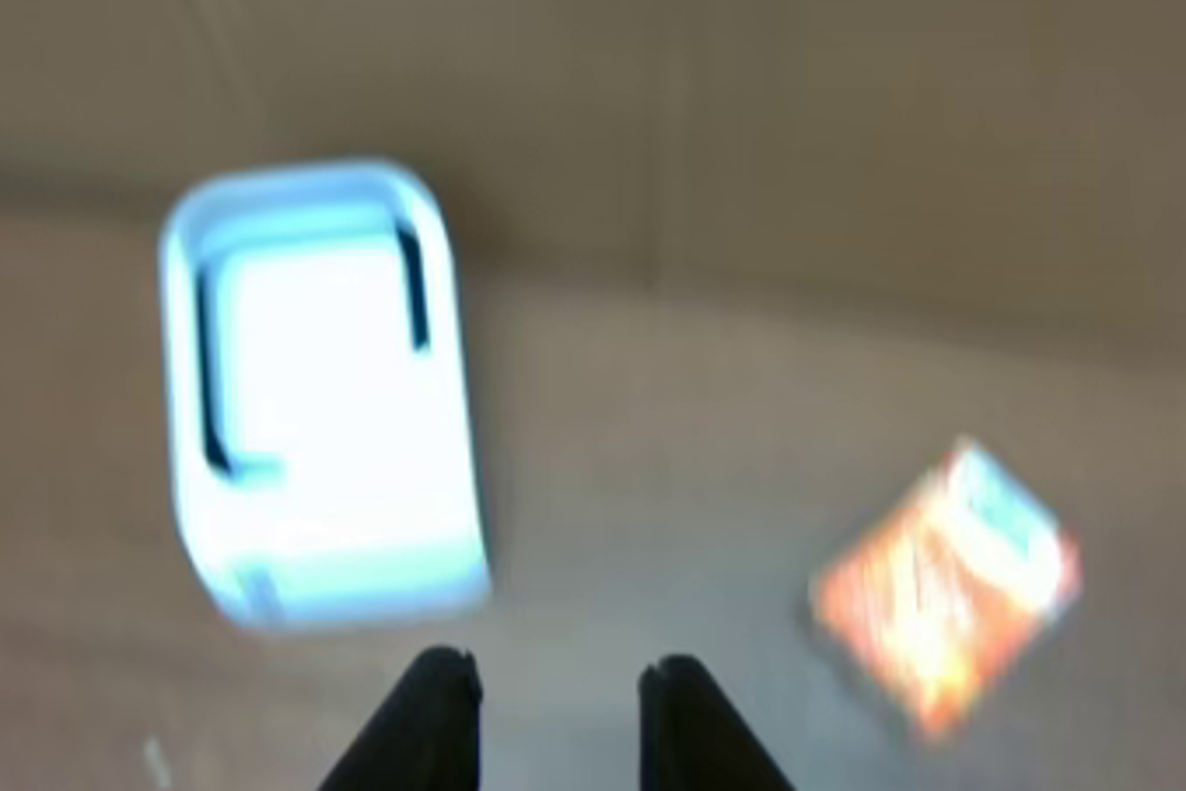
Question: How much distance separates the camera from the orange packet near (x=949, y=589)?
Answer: The camera sees the orange packet near (x=949, y=589) at a depth of 0.373m.

